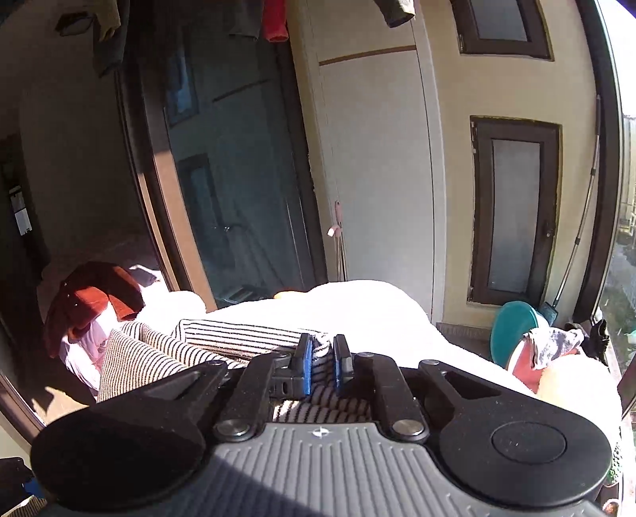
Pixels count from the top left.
(1) Which of these two is further from the camera: the rust-red garment seen at (92, 302), the spot at (274, 282)?
(A) the spot at (274, 282)
(B) the rust-red garment seen at (92, 302)
Solution: A
(2) Let me know the depth of the patterned cloth seen at (552, 346).
(A) 7 feet
(B) 15 feet
(C) 1 foot
(D) 3 feet
Solution: D
(3) Is the spot at (332, 249) less than 9 feet from the camera?
(A) No
(B) Yes
Solution: B
(4) Where along the depth axis is the spot at (522, 207), counting from the camera?
(A) 7 feet
(B) 25 feet
(C) 13 feet
(D) 4 feet
Solution: D
